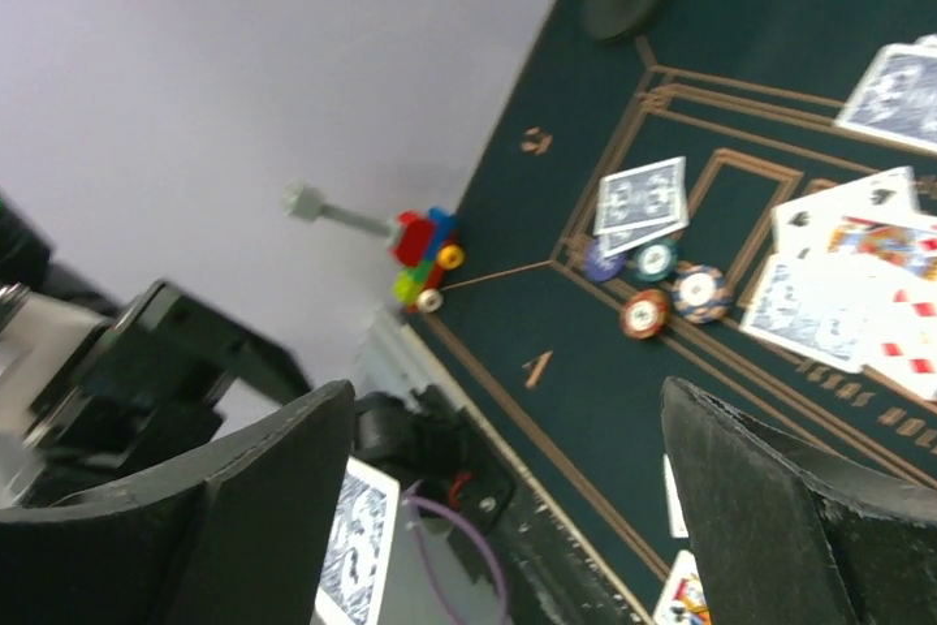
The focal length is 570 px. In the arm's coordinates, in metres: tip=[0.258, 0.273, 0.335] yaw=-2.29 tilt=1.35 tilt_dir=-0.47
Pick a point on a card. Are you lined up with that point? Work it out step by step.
Card: pixel (640, 194)
Going straight down, the gripper lands at: (891, 504)
Offset right in the picture ≈ -0.133 m
Offset up in the picture ≈ 0.290 m
Picture right, in the arm's axes = (cos(yaw), sin(yaw)) = (cos(-2.29), sin(-2.29)) = (-0.659, -0.752)
Picture up, in the arm's axes = (-sin(yaw), cos(yaw)) = (0.752, -0.659)
Move = offset right · picture right + offset up · picture up = -0.133 · (-0.659, -0.752) + 0.290 · (0.752, -0.659) = (0.306, -0.091) m
Target = tip + move = (0.258, 0.273) + (0.306, -0.091) = (0.564, 0.182) m
Distance to move = √(0.306² + (-0.091)²) = 0.319 m
Lined up (within 0.02 m)? 0.319 ≥ 0.02, so no
